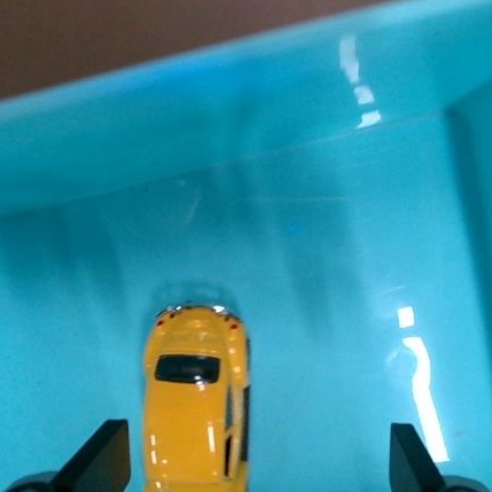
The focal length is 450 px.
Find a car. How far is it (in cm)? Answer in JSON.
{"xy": [197, 416], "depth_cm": 18.3}
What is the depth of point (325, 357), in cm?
21.4
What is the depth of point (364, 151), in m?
0.200
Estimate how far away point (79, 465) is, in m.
0.120
